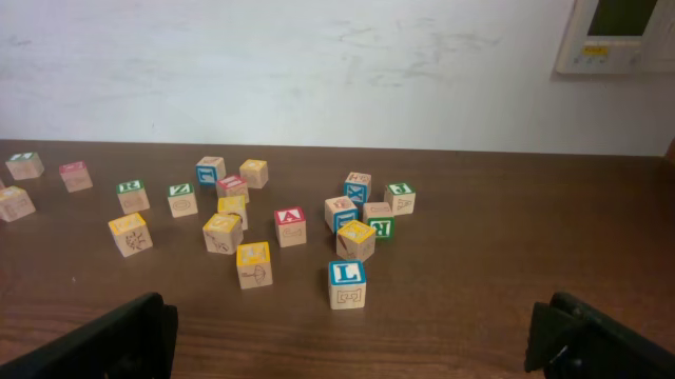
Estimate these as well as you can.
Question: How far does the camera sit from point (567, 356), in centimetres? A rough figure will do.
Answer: Around 8 centimetres.

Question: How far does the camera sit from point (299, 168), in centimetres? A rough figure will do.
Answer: Around 55 centimetres.

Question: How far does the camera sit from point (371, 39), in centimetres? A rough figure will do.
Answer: Around 54 centimetres.

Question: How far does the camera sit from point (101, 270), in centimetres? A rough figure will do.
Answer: Around 34 centimetres.

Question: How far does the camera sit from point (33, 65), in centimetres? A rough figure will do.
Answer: Around 57 centimetres.

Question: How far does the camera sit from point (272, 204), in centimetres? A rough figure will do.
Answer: Around 46 centimetres.

